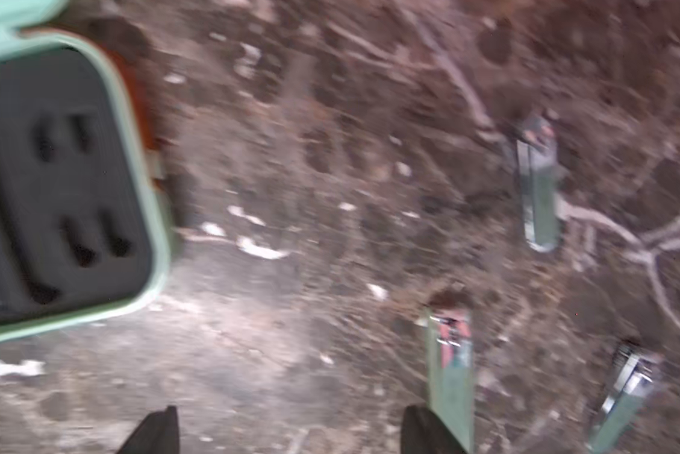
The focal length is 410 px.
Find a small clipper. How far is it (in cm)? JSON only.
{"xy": [633, 379], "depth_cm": 19.8}
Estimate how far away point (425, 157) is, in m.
0.178
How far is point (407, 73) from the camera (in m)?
0.171
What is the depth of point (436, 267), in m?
0.187
